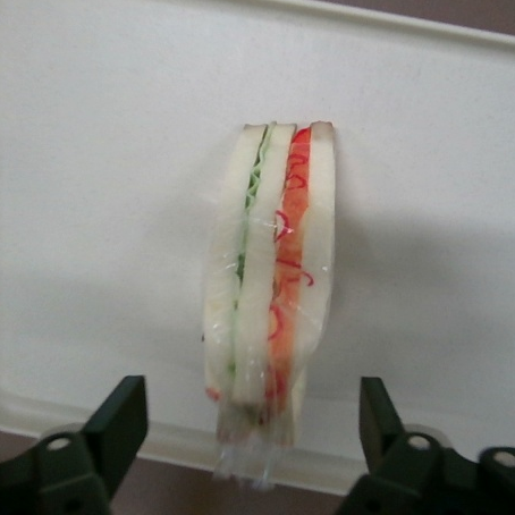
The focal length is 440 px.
In this camera frame, the fingers aim at the sandwich near x=268, y=294 once they move up.
The gripper's remaining advance to be level with the sandwich near x=268, y=294 is 12mm.
For the fingers to line up with the sandwich near x=268, y=294, the hand should shift 4mm right.
